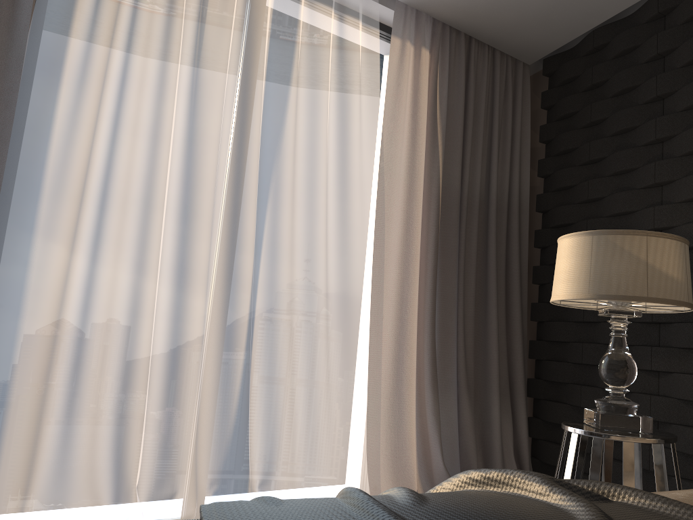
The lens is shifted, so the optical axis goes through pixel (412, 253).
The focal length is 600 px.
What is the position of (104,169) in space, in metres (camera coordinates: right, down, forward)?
(-1.12, -0.31, 2.16)

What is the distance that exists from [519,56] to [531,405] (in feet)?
6.44

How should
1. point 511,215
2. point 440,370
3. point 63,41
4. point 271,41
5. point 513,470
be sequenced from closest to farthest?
point 513,470
point 63,41
point 271,41
point 440,370
point 511,215

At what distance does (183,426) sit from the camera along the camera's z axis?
219cm

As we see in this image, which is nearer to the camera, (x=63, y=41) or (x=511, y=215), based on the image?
(x=63, y=41)

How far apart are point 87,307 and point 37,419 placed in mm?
389

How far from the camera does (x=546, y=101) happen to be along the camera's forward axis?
3335 mm

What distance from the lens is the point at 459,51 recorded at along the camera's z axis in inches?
125

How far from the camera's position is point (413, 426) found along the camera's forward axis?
2712 millimetres

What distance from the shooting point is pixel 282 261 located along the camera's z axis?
2.50m

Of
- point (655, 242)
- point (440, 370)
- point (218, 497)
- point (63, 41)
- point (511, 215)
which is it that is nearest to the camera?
point (655, 242)

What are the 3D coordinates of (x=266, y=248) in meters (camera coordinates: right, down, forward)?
(-0.62, -0.02, 2.52)

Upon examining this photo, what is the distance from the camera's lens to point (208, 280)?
235cm

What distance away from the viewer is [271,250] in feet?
8.24

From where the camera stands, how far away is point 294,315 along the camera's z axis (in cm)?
255

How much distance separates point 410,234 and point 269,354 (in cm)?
87

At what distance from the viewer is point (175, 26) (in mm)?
2278

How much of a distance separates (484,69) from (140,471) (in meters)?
2.54

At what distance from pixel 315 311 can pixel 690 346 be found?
153 centimetres

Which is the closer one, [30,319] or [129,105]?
[30,319]

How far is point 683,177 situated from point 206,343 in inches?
80.6

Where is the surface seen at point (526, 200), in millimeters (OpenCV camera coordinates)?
(646, -301, 3364)

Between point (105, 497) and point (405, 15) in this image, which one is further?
point (405, 15)
